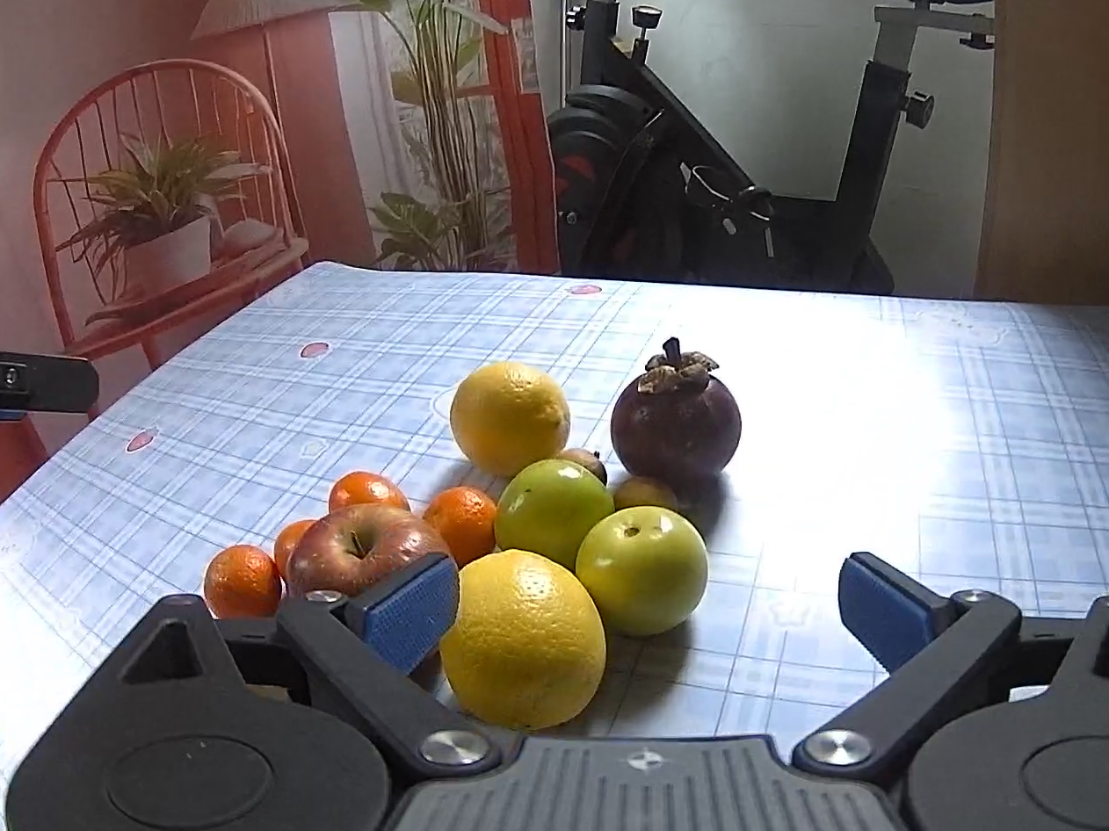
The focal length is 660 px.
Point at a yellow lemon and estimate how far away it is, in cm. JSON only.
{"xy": [511, 418], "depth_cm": 29.2}
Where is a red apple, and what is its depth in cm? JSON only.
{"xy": [354, 545], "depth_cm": 21.3}
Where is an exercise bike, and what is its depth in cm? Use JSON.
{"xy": [652, 197], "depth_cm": 118.1}
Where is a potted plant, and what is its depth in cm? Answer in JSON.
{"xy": [155, 205], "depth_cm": 69.8}
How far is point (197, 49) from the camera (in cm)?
65.7
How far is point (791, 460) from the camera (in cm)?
31.4
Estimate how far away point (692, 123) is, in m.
1.065
